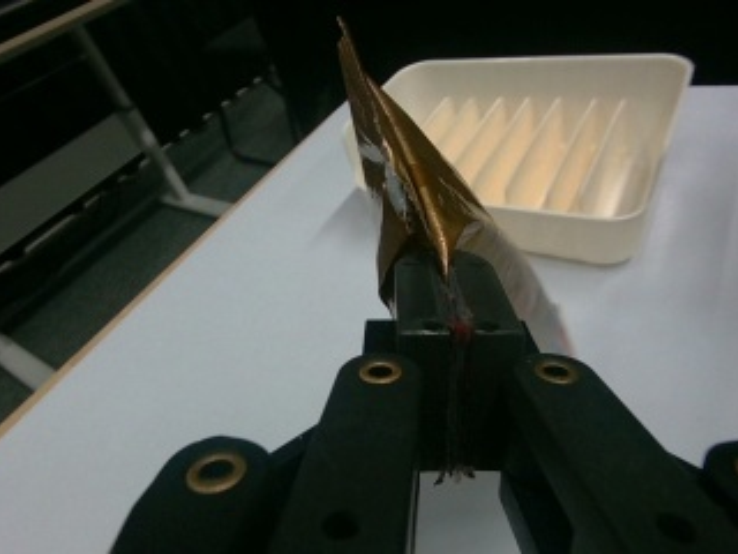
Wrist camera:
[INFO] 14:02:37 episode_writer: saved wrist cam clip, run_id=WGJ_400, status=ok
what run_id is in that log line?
WGJ_400
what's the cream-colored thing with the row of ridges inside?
A plastic tray
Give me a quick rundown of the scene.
A black gripper is holding a crumpled, shiny gold and clear wrapper above a white table. A cream plastic tray with ridges sits behind it. The background is dark, with some table or chair legs visible on the left.
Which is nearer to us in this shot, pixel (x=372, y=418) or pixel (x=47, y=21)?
pixel (x=372, y=418)
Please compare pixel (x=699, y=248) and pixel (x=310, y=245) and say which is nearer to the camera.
pixel (x=699, y=248)
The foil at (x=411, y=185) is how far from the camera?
11.2 centimeters
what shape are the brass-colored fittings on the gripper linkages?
Round rings
